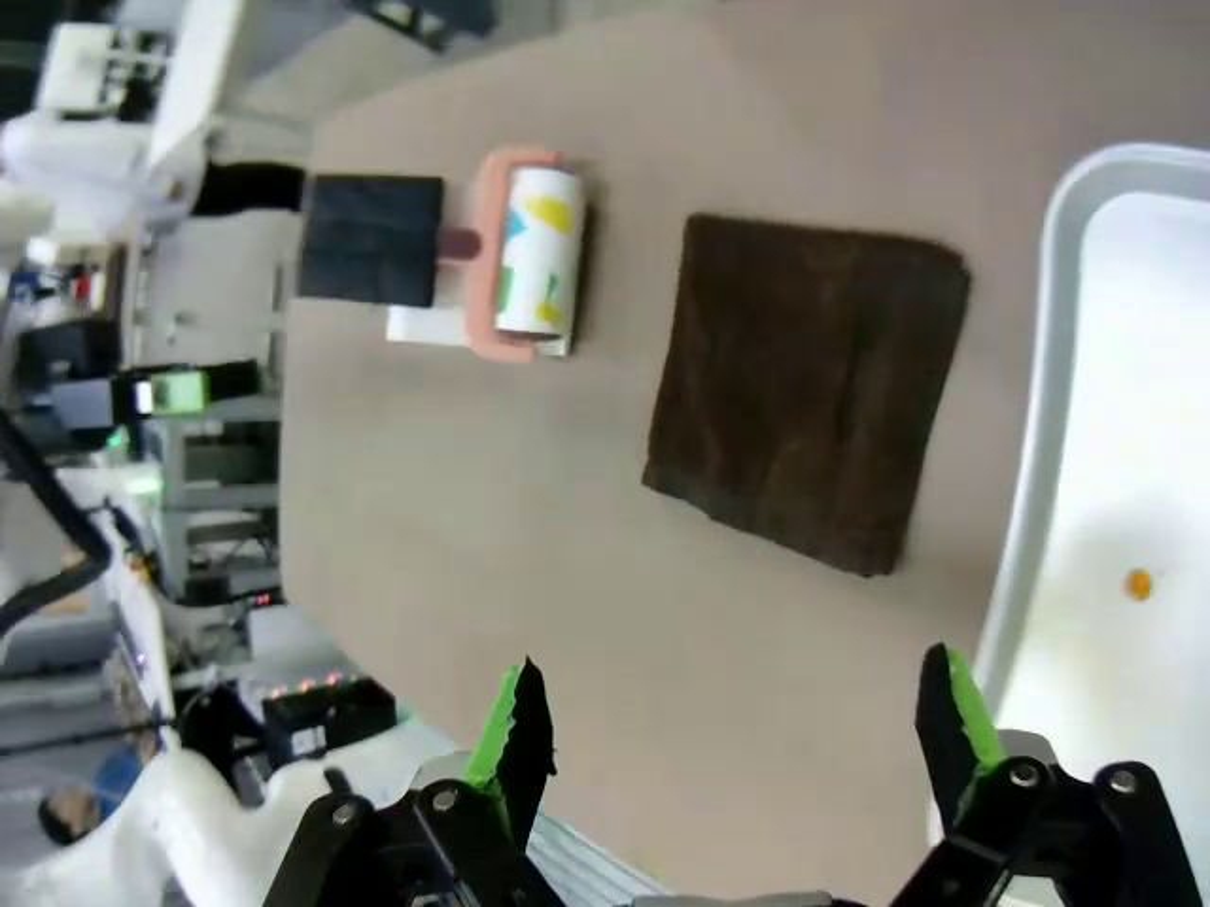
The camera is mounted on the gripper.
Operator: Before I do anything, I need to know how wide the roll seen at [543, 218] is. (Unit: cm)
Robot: 4.6 centimeters.
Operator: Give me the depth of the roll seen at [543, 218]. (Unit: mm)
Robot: 389 millimeters.
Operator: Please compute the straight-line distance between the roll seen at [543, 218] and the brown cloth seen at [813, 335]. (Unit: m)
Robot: 0.173 meters.
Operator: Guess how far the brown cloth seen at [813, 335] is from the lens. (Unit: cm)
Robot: 32.5 centimeters.
